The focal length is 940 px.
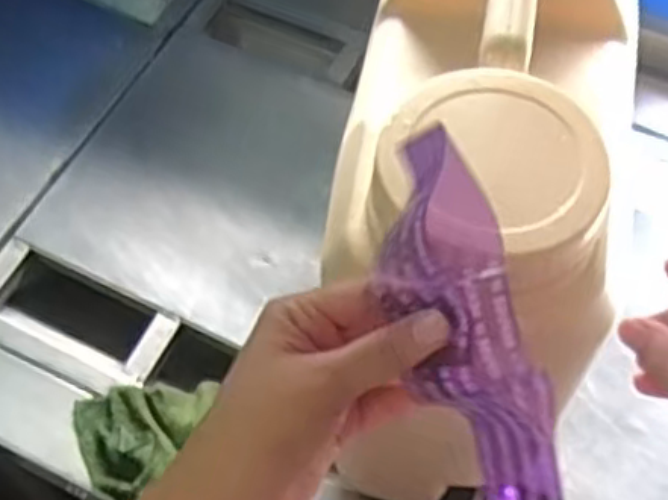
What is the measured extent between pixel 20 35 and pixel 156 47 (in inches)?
6.73

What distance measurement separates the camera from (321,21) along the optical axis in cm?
138.8

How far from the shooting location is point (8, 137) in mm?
1067

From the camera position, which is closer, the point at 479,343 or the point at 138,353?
the point at 479,343

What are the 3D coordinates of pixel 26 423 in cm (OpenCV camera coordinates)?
(-29.3, 16.5, 88.9)

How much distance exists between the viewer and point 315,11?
1381 millimetres

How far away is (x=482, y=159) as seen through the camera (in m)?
0.474

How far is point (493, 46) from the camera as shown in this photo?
0.542 meters

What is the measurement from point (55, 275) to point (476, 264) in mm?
691

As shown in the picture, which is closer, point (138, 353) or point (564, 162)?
point (564, 162)

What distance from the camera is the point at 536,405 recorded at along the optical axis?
0.392 m

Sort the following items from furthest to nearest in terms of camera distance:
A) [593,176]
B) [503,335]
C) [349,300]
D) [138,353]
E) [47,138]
1. [47,138]
2. [138,353]
3. [593,176]
4. [349,300]
5. [503,335]

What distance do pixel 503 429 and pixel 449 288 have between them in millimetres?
83

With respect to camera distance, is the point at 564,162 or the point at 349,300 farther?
the point at 564,162

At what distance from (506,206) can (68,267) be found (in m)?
0.608

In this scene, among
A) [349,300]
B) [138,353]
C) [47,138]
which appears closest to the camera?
[349,300]

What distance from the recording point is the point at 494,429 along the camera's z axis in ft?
1.331

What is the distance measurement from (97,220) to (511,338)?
713mm

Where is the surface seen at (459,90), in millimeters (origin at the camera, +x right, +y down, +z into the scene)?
(67, -85, 500)

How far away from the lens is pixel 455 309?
0.360 meters

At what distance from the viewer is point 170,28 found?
116.5 cm

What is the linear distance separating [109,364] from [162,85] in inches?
14.21

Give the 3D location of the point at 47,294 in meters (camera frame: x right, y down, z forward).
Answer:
(-0.291, 0.046, 0.951)
